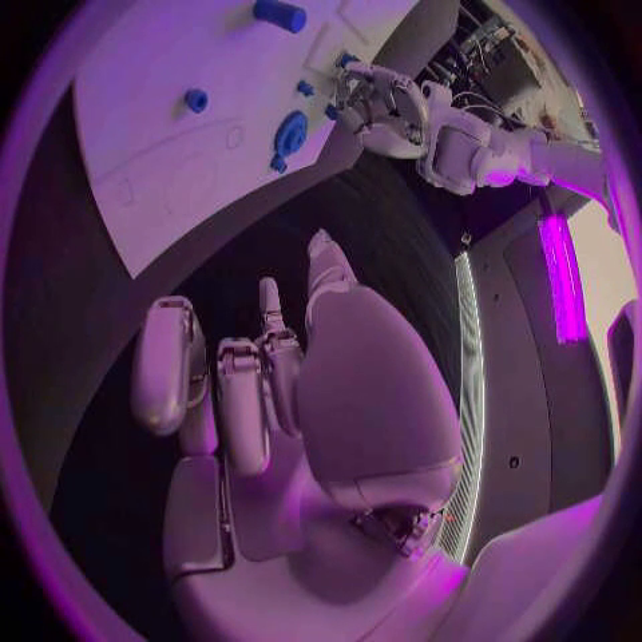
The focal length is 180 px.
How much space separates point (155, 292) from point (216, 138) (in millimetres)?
190

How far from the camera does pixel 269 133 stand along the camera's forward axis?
7.14 inches

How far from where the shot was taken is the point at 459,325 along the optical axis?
1615mm

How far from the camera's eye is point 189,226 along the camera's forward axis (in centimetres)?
17.8

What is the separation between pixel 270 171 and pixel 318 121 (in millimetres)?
113

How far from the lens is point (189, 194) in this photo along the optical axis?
0.481 feet

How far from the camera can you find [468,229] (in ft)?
6.997

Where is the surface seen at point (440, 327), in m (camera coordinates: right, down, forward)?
(1.061, 0.042, 1.319)

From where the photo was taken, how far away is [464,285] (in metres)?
1.956

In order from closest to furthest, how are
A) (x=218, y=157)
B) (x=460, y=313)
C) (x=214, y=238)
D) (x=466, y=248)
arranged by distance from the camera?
(x=218, y=157) → (x=214, y=238) → (x=460, y=313) → (x=466, y=248)

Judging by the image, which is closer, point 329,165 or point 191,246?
point 191,246

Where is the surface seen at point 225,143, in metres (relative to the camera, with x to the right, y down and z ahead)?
(-0.094, -0.149, 0.141)

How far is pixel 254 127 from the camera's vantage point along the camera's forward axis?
0.509 feet

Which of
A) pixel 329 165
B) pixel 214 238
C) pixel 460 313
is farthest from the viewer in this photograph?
pixel 460 313

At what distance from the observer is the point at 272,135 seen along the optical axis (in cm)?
18.9

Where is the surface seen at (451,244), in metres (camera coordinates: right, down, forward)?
(2.209, -1.000, 2.351)

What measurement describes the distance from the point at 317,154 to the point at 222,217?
0.803 feet

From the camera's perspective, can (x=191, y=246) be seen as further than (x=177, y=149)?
Yes

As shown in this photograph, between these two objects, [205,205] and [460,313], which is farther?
[460,313]

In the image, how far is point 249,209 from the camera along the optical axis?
0.953ft

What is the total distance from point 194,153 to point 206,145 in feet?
0.045

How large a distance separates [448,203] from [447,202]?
28 mm

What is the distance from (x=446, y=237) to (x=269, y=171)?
3.131 metres
